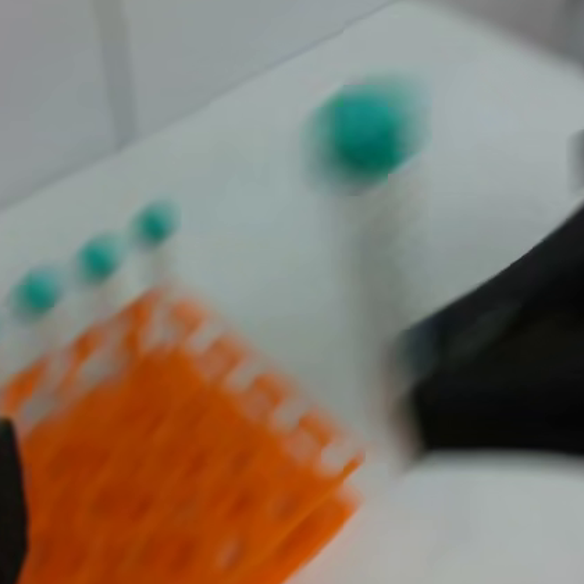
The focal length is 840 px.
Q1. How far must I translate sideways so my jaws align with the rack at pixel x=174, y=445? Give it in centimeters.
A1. Left 7.2 cm.

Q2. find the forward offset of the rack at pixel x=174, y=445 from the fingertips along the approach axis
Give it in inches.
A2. 10.6 in.

